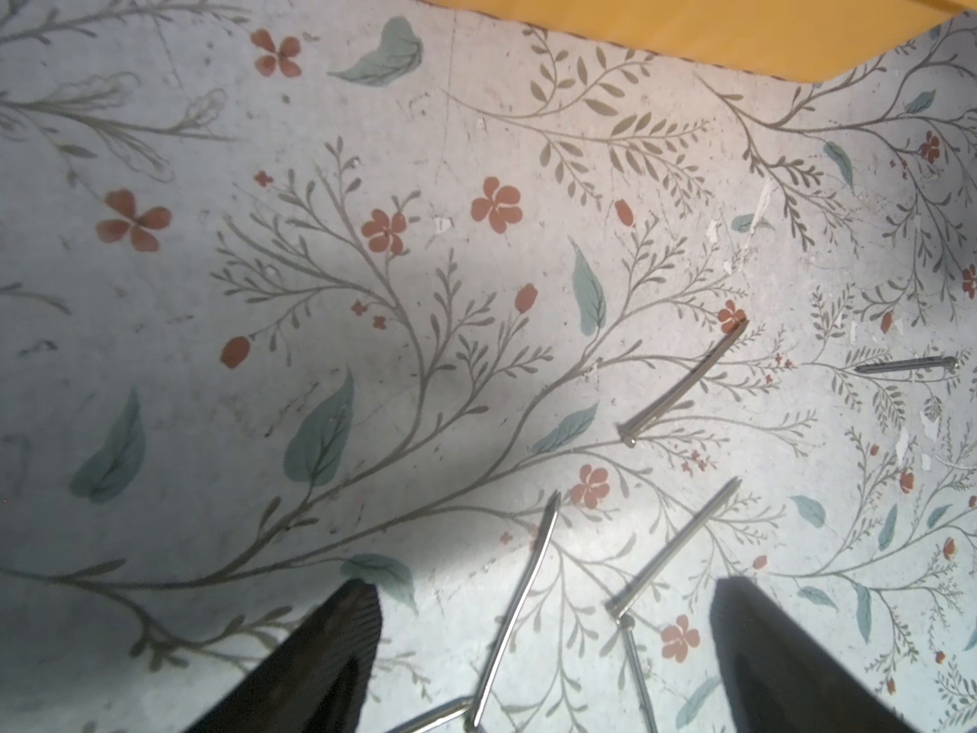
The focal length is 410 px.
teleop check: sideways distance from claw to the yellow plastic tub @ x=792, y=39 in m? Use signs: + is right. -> 0.086
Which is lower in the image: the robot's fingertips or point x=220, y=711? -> point x=220, y=711
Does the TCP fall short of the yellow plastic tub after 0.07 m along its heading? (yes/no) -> yes
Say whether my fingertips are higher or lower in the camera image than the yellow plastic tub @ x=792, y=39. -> lower
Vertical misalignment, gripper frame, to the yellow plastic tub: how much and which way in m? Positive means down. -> -0.118
